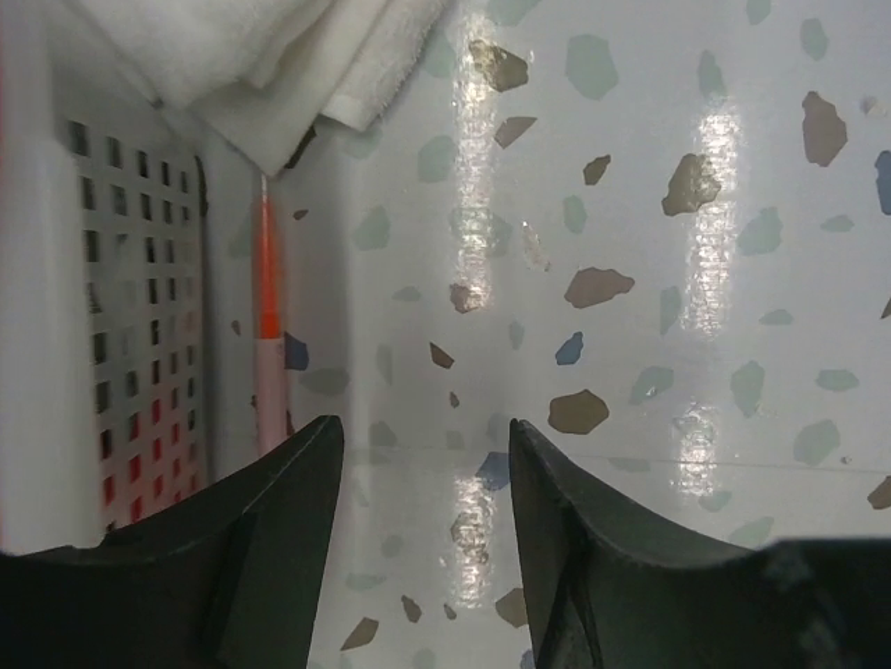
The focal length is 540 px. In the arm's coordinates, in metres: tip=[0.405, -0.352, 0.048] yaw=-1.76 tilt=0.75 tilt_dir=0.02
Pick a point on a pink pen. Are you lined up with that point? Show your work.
Pink pen: at (270, 377)
Spot straight below the gripper: (447, 401)
Offset right in the picture ≈ -0.059 m
Offset up in the picture ≈ 0.008 m
Picture right, in the arm's axes = (cos(yaw), sin(yaw)) = (cos(-1.76), sin(-1.76)) = (-0.188, -0.982)
Picture up, in the arm's axes = (-sin(yaw), cos(yaw)) = (0.982, -0.188)
Move = offset right · picture right + offset up · picture up = -0.059 · (-0.188, -0.982) + 0.008 · (0.982, -0.188) = (0.019, 0.056) m
Target = tip + move = (0.405, -0.352) + (0.019, 0.056) = (0.424, -0.296) m
Length of the move = √(0.019² + 0.056²) = 0.059 m
Lined up (within 0.02 m)? 0.059 ≥ 0.02, so no
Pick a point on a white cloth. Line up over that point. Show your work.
White cloth: at (384, 62)
Spot straight below the gripper: (447, 401)
Offset right in the picture ≈ -0.017 m
Offset up in the picture ≈ 0.105 m
Picture right, in the arm's axes = (cos(yaw), sin(yaw)) = (cos(-1.76), sin(-1.76)) = (-0.188, -0.982)
Picture up, in the arm's axes = (-sin(yaw), cos(yaw)) = (0.982, -0.188)
Move = offset right · picture right + offset up · picture up = -0.017 · (-0.188, -0.982) + 0.105 · (0.982, -0.188) = (0.106, -0.003) m
Target = tip + move = (0.405, -0.352) + (0.106, -0.003) = (0.511, -0.355) m
Length of the move = √(0.106² + (-0.003)²) = 0.106 m
Already lined up (within 0.02 m)? 0.106 ≥ 0.02, so no
